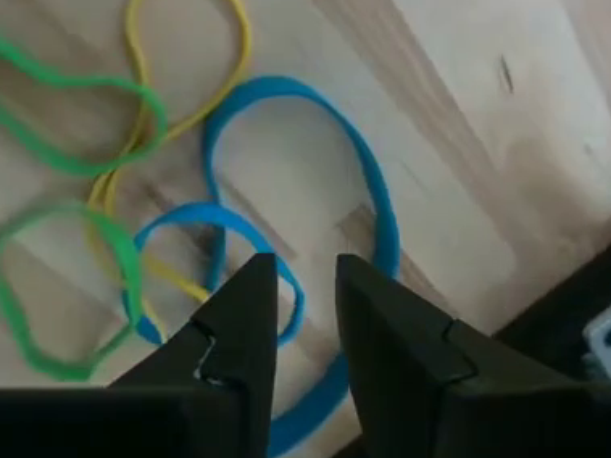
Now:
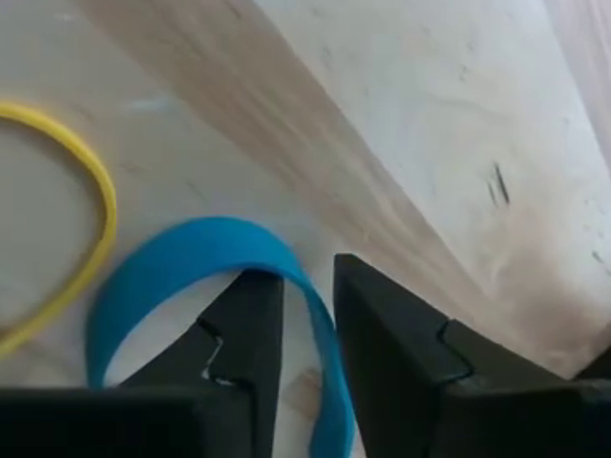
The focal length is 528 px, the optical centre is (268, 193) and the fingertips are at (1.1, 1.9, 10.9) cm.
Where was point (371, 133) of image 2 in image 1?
[414, 21]
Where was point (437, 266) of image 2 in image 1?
[459, 135]
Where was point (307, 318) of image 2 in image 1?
[358, 167]
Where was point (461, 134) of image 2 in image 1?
[477, 32]
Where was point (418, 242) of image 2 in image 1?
[444, 110]
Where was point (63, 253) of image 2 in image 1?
[213, 76]
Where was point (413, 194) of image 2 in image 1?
[442, 72]
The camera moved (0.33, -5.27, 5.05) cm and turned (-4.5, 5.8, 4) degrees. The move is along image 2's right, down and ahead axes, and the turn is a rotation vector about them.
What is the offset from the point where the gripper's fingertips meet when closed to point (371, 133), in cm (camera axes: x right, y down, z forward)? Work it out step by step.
Same point in image 1: (414, 21)
Lens distortion: small
Without the rotation = (414, 21) rotated by (4.5, -5.8, -4) degrees = (348, -30)
Shift in y = -30 - 133 = -163 px
Pixels from centre = -30 - 193 = -223 px
Depth = (focal length * move down - pixels from centre * move ahead) / shift = (528 * (-5.27) - (-223) * 5.05) / (-163) = (-2782.56 - (-1126.15)) / (-163) = -1656.41 / (-163) = 10.2 cm
Right of the camera = (x - centre x) * depth / focal length = (371 - 268) * 10.2 / 528 = 2.0 cm
Down from the camera = (y - centre y) * depth / focal length = (133 - 193) * 10.2 / 528 = -1.2 cm
From the fingertips = (right, down, depth) - fingertips = (2.0, -1.2, 10.2) - (1.1, 1.9, 10.9) = (0.9, -3.1, -0.7) cm
Between the fingers? no
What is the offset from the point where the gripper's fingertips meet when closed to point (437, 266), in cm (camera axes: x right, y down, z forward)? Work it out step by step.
Same point in image 1: (459, 135)
Lens distortion: small
Without the rotation = (459, 135) rotated by (4.5, -5.8, -4) degrees = (397, 84)
Shift in y = 84 - 266 = -182 px
Pixels from centre = 84 - 193 = -109 px
Depth = (focal length * move down - pixels from centre * move ahead) / shift = (528 * (-5.27) - (-109) * 5.05) / (-182) = (-2782.56 - (-550.45)) / (-182) = -2232.11 / (-182) = 12.3 cm
Right of the camera = (x - centre x) * depth / focal length = (437 - 268) * 12.3 / 528 = 3.9 cm
Down from the camera = (y - centre y) * depth / focal length = (266 - 193) * 12.3 / 528 = 1.7 cm
From the fingertips = (right, down, depth) - fingertips = (3.9, 1.7, 12.3) - (1.1, 1.9, 10.9) = (2.8, -0.2, 1.4) cm
Between the fingers? maybe
